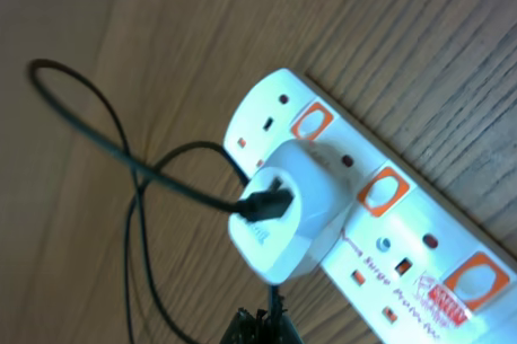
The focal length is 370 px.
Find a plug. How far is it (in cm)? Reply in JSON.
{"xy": [285, 244], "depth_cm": 16.9}
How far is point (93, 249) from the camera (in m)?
0.457
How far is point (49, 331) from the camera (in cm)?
58.4
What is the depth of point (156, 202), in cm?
35.3
